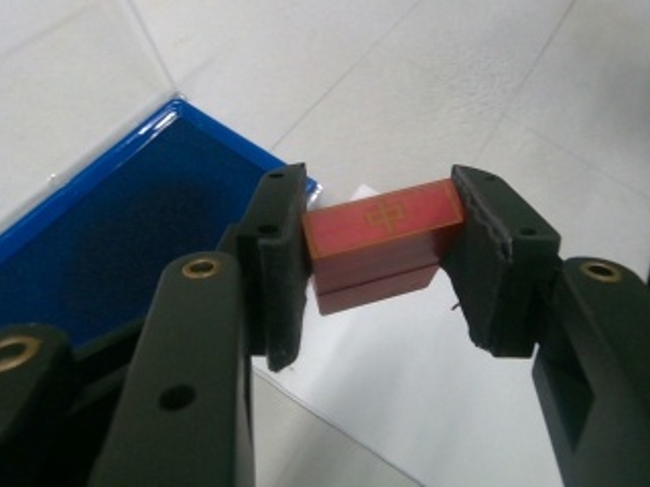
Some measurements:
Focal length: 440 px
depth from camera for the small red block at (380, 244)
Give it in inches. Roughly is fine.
The camera is 4 in from the small red block at (380, 244).
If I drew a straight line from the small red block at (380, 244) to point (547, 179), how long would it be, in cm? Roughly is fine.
Around 19 cm, point to point.
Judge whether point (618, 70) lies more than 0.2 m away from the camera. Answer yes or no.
Yes
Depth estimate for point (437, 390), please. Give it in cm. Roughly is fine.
Maybe 18 cm.
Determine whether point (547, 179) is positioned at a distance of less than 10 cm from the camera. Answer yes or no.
No
